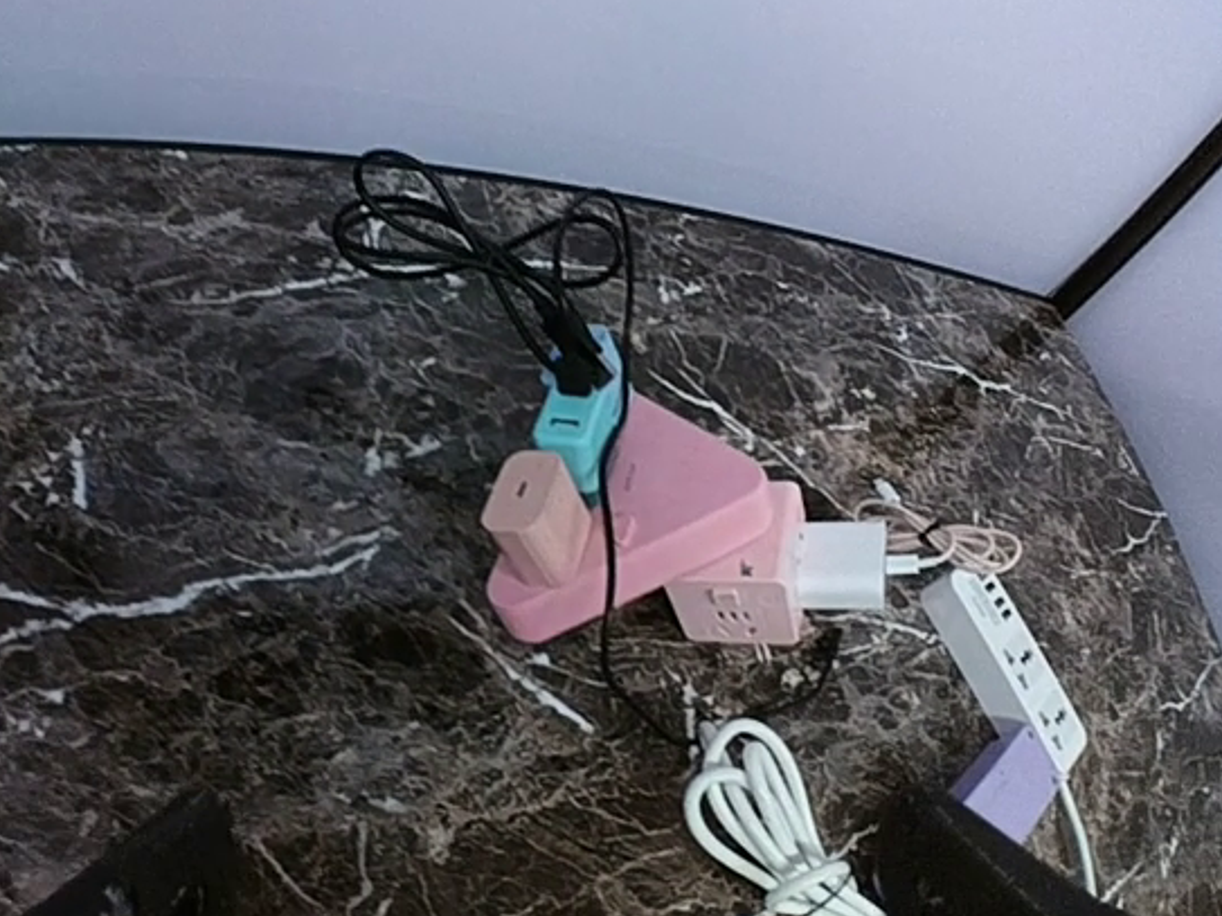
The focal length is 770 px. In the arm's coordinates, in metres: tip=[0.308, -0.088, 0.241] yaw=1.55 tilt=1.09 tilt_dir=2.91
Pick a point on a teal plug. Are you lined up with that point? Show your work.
Teal plug: at (581, 415)
Spot straight below the gripper: (354, 890)
Error right in the image ≈ 0.066 m
Error up in the image ≈ 0.190 m
Image right, in the arm's axes = (cos(yaw), sin(yaw)) = (cos(1.55), sin(1.55)) = (0.021, 1.000)
Image up, in the arm's axes = (-sin(yaw), cos(yaw)) = (-1.000, 0.021)
Move = error right × image right + error up × image up = 0.066 × (0.021, 1.000) + 0.190 × (-1.000, 0.021) = (-0.189, 0.070) m
Goal = tip + move = (0.308, -0.088) + (-0.189, 0.070) = (0.119, -0.018) m
Distance to move = √((-0.189)² + 0.070²) = 0.202 m
Lined up (within 0.02 m)? 0.202 ≥ 0.02, so no
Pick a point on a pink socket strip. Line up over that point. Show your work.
Pink socket strip: at (683, 512)
Spot straight below the gripper: (354, 890)
Error right in the image ≈ 0.116 m
Error up in the image ≈ 0.157 m
Image right, in the arm's axes = (cos(yaw), sin(yaw)) = (cos(1.55), sin(1.55)) = (0.021, 1.000)
Image up, in the arm's axes = (-sin(yaw), cos(yaw)) = (-1.000, 0.021)
Move = error right × image right + error up × image up = 0.116 × (0.021, 1.000) + 0.157 × (-1.000, 0.021) = (-0.155, 0.119) m
Goal = tip + move = (0.308, -0.088) + (-0.155, 0.119) = (0.153, 0.031) m
Distance to move = √((-0.155)² + 0.119²) = 0.195 m
Already lined up (within 0.02 m)? 0.195 ≥ 0.02, so no
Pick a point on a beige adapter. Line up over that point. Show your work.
Beige adapter: at (536, 518)
Spot straight below the gripper: (354, 890)
Error right in the image ≈ 0.048 m
Error up in the image ≈ 0.141 m
Image right, in the arm's axes = (cos(yaw), sin(yaw)) = (cos(1.55), sin(1.55)) = (0.021, 1.000)
Image up, in the arm's axes = (-sin(yaw), cos(yaw)) = (-1.000, 0.021)
Move = error right × image right + error up × image up = 0.048 × (0.021, 1.000) + 0.141 × (-1.000, 0.021) = (-0.140, 0.051) m
Goal = tip + move = (0.308, -0.088) + (-0.140, 0.051) = (0.168, -0.037) m
Distance to move = √((-0.140)² + 0.051²) = 0.149 m
Already lined up (within 0.02 m)? 0.149 ≥ 0.02, so no
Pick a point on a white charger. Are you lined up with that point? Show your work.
White charger: at (840, 563)
Spot straight below the gripper: (354, 890)
Error right in the image ≈ 0.199 m
Error up in the image ≈ 0.142 m
Image right, in the arm's axes = (cos(yaw), sin(yaw)) = (cos(1.55), sin(1.55)) = (0.021, 1.000)
Image up, in the arm's axes = (-sin(yaw), cos(yaw)) = (-1.000, 0.021)
Move = error right × image right + error up × image up = 0.199 × (0.021, 1.000) + 0.142 × (-1.000, 0.021) = (-0.138, 0.202) m
Goal = tip + move = (0.308, -0.088) + (-0.138, 0.202) = (0.170, 0.114) m
Distance to move = √((-0.138)² + 0.202²) = 0.245 m
Lined up (within 0.02 m)? 0.245 ≥ 0.02, so no
